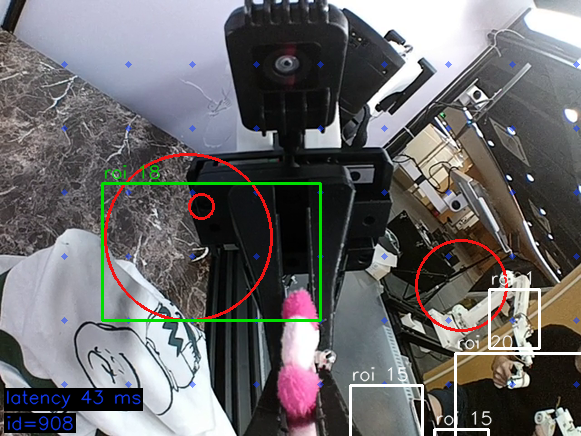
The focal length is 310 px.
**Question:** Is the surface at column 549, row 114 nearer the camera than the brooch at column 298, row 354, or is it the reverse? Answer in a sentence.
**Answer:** Out of the surface at column 549, row 114 and the brooch at column 298, row 354, closest to the camera is the brooch at column 298, row 354.

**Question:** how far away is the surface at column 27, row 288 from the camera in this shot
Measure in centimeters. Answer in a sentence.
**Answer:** Seen from the camera, the surface at column 27, row 288 lies at a depth of 16.7 cm.

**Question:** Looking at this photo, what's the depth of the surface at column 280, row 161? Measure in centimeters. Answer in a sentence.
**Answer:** In camera coordinates, the surface at column 280, row 161 has a depth of 15.2 cm.

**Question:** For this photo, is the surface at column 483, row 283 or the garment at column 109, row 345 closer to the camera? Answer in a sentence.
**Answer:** Looking at the surface at column 483, row 283 and the garment at column 109, row 345, the camera sits closer to the garment at column 109, row 345.

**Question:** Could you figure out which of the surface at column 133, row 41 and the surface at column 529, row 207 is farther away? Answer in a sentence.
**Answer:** Between the surface at column 133, row 41 and the surface at column 529, row 207, the object deeper in the scene is the surface at column 529, row 207.

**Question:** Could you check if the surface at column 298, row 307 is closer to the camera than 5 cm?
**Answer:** No.

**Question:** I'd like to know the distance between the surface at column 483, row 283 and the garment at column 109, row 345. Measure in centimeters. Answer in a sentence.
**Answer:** Measured in 3D, the distance from the surface at column 483, row 283 to the garment at column 109, row 345 is 324.5 cm.

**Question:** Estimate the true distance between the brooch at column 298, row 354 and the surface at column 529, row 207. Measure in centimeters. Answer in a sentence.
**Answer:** The 3D distance between the brooch at column 298, row 354 and the surface at column 529, row 207 comes to 652.3 cm.

